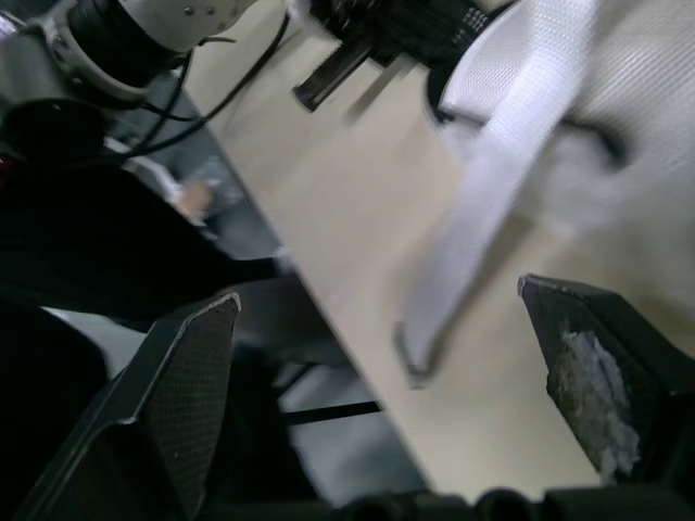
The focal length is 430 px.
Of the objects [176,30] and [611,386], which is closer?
[611,386]

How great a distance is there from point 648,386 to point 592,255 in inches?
3.74

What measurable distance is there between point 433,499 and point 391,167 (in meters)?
0.179

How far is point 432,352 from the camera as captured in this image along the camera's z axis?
170mm

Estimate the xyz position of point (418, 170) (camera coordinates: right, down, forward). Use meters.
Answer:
(0.033, -0.045, 0.205)

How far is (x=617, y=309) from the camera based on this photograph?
0.244 ft

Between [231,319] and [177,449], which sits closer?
[177,449]

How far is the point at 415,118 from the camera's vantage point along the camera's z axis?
0.706 feet

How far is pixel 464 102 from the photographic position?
0.485ft

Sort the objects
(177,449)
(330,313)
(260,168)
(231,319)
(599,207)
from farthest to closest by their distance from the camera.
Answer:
(260,168) > (330,313) > (599,207) > (231,319) > (177,449)

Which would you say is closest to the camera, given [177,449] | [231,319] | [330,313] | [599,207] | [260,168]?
[177,449]

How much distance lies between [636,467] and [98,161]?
1.130 ft

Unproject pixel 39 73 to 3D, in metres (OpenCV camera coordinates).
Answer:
(-0.180, -0.110, 0.241)

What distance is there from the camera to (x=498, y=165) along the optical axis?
0.135 m

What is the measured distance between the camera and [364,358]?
0.621ft

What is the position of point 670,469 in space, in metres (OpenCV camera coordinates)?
(0.047, 0.030, 0.062)

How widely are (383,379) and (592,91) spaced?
12.7 centimetres

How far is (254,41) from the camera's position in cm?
33.8

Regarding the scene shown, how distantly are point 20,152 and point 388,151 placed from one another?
23.2 cm

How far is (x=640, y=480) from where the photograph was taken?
63 millimetres

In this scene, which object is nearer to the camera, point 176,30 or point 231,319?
point 231,319

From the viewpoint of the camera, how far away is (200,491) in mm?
76

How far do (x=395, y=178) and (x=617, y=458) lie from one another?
16.3cm
